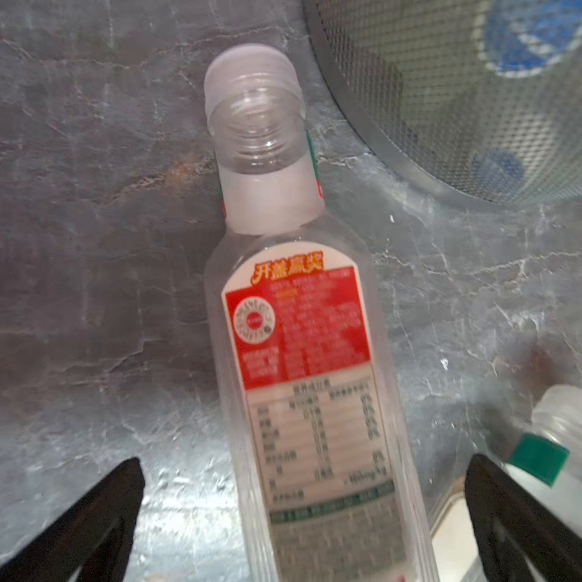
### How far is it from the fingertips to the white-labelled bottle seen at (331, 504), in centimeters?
1.0 centimeters

